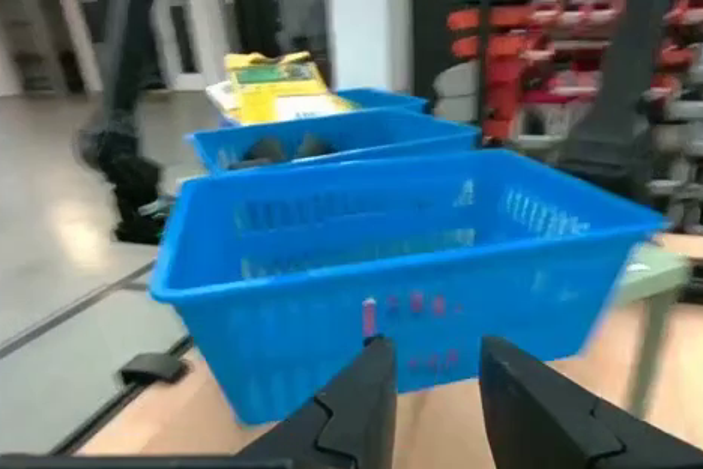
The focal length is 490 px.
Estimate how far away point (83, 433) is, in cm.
35.6
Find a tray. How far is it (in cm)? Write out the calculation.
Pixel: (401, 286)
Edges: (178, 309), (652, 232)
Size in pixels = √((652 - 178)² + (309 - 232)²) = 480 px
Real size ≈ 14.4 cm
Depth = focal length × real size / size in pixels = 490 × 14.4 / 480 = 14.7 cm
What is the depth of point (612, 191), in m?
0.466
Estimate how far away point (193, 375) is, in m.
0.415
